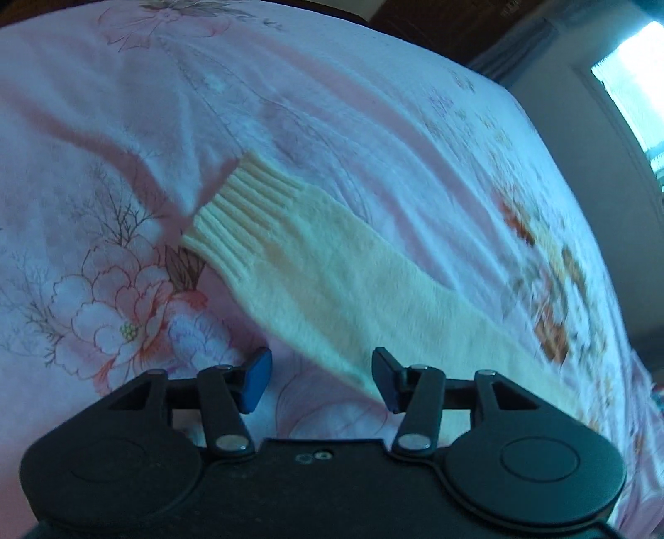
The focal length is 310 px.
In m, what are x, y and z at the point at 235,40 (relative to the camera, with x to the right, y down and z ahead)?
(-0.077, -0.212, 0.202)

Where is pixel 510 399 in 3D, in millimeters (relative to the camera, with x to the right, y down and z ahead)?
(58, 37, 78)

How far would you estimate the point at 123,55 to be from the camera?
0.470 ft

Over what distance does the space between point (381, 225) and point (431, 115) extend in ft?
0.71

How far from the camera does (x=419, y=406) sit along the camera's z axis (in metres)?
0.07

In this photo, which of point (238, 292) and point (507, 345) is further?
point (507, 345)

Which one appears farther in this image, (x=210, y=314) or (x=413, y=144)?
(x=413, y=144)

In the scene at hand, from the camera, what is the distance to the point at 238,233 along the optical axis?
155mm

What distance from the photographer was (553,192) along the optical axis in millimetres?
581

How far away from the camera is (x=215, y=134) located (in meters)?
0.17

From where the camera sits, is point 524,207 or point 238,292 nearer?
point 238,292

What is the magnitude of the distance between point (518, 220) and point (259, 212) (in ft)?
1.13

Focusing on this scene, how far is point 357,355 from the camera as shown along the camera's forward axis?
16.5 centimetres

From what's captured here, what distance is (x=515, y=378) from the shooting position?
234 millimetres

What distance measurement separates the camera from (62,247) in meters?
0.10

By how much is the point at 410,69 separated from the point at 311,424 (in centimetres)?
44.9

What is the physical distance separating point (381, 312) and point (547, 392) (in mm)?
249

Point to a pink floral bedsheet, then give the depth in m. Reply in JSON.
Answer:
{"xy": [125, 137], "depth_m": 0.134}
